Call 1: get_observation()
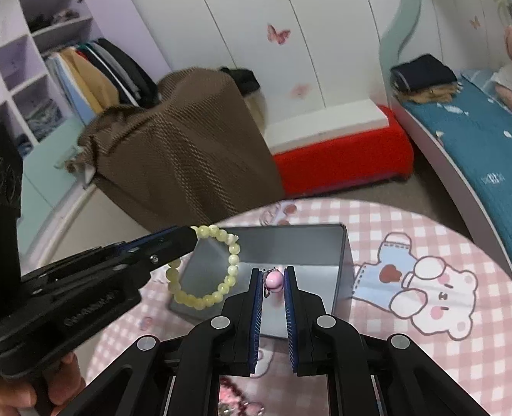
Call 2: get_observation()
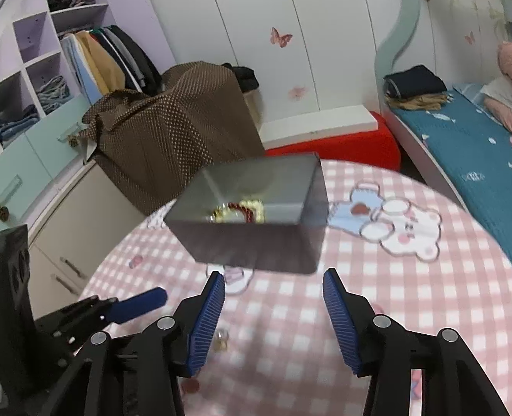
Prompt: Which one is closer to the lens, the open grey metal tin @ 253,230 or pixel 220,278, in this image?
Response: It looks like pixel 220,278 is nearer.

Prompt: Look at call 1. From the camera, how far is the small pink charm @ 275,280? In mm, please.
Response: It's about 128 mm away.

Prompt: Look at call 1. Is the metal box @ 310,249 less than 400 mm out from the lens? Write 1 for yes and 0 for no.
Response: 1

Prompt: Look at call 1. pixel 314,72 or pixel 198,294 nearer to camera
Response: It looks like pixel 198,294 is nearer.

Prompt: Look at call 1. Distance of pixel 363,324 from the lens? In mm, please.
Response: The depth is 173 mm.

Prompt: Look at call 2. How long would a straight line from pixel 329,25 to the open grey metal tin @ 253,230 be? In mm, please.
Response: Estimated: 1364 mm.

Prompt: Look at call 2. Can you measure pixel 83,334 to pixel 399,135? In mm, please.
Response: They're about 1336 mm apart.

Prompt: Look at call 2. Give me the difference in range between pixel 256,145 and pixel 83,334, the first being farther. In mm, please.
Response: My estimate is 988 mm.

